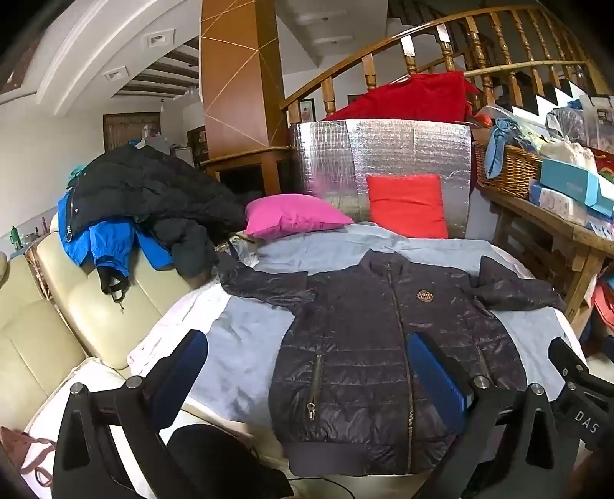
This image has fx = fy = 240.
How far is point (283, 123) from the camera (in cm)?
116.1
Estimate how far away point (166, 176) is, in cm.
62.1
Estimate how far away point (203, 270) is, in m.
0.695
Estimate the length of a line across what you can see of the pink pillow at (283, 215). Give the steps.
True span: about 33.2 cm
Opposite edges: (247, 221), (334, 207)
Span in pixels = sqrt((334 - 247)^2 + (221 - 207)^2) = 88 px
